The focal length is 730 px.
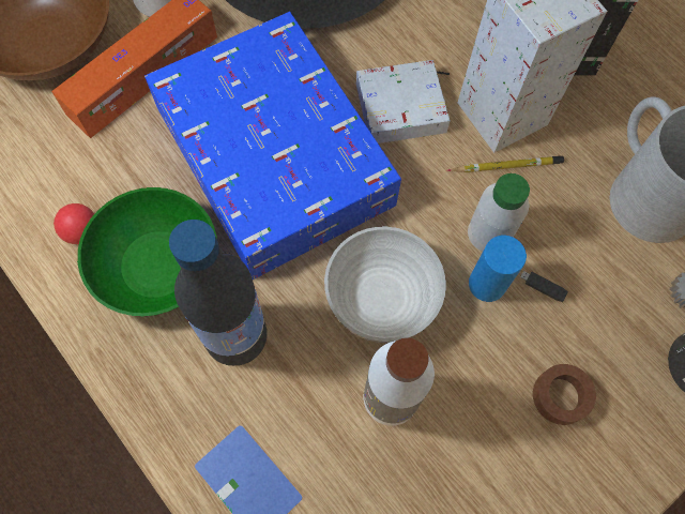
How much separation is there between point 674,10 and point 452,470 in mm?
584

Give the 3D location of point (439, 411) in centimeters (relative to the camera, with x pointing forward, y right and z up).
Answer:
(66.4, 8.8, -14.1)

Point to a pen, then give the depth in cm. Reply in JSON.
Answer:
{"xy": [508, 164], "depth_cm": 74.9}

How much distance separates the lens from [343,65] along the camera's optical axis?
800 millimetres

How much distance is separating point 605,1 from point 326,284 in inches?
14.80

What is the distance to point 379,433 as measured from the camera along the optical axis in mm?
656

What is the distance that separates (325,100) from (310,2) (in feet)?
0.576

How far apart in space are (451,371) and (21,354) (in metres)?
1.249

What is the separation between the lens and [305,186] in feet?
2.222

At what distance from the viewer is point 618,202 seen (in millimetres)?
725

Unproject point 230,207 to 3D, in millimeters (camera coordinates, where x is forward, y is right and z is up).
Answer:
(669, -103, 46)

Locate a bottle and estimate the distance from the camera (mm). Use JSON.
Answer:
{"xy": [216, 296], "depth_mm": 524}

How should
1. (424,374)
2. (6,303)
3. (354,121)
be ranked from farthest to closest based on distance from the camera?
(6,303), (354,121), (424,374)

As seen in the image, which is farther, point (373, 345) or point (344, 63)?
point (344, 63)

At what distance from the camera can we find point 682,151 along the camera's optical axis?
0.720 meters

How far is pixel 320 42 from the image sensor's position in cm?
81.1

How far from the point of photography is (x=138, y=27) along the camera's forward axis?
758 millimetres

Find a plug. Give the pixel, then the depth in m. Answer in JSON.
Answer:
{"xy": [544, 286], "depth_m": 0.704}

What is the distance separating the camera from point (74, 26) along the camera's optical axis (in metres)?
0.809

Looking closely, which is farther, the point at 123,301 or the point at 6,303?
the point at 6,303
